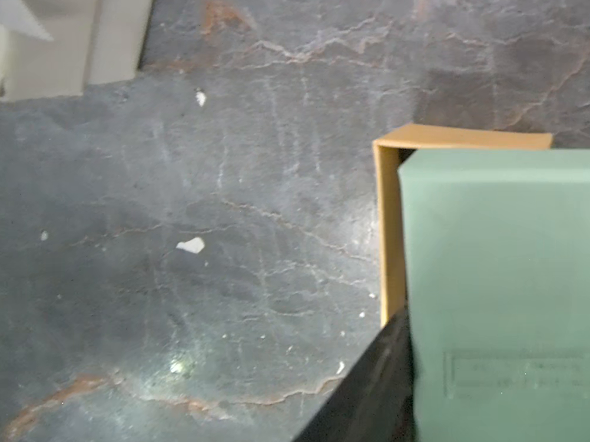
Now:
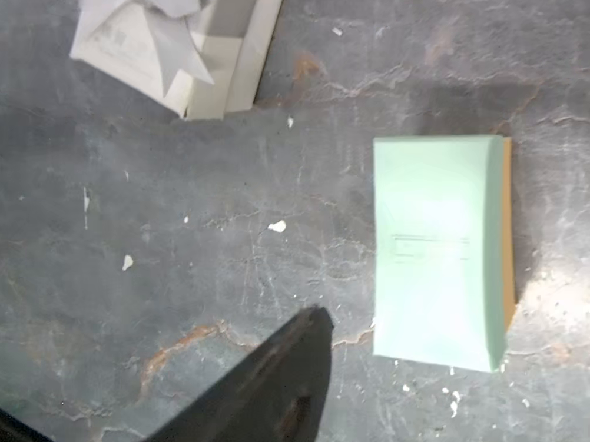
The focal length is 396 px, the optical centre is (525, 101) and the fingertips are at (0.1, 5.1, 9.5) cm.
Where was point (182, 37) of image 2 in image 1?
out of view
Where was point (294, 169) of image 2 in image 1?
[212, 167]
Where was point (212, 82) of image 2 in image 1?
[48, 38]
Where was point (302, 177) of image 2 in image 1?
[226, 178]
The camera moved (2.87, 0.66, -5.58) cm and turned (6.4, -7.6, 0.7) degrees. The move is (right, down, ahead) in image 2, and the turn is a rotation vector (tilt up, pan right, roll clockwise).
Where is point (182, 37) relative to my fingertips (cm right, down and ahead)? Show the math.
Same point in image 1: out of view, so can't triangulate
Depth by eye ≈ 17.3 cm
Right of the camera ≈ -15.0 cm
Down from the camera ≈ -2.6 cm
Offset = (right, down, depth) - fingertips = (-15.0, -2.6, 17.3) - (0.1, 5.1, 9.5) = (-15.1, -7.7, 7.8) cm
Would the fingertips close on that exact spot? no
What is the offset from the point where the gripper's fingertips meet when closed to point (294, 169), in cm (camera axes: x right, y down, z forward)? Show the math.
Same point in image 1: (212, 167)
Lens distortion: small
With the camera's turn undone = (212, 167) rotated by (-6.4, 7.6, -0.7) degrees = (284, 209)
Disparity in y = 209 - 169 = 40 px
Pixels from centre = 209 - 101 = 108 px
Depth = (focal length · move down - pixels from centre · move ahead) / disparity = (396 · 0.66 - 108 · (-5.58)) / 40 = (261.36 - (-602.64)) / 40 = 864 / 40 = 21.6 cm
Right of the camera ≈ -12.6 cm
Down from the camera ≈ 3.5 cm
Offset = (right, down, depth) - fingertips = (-12.6, 3.5, 21.6) - (0.1, 5.1, 9.5) = (-12.7, -1.6, 12.1) cm
Would the fingertips close on that exact spot? no
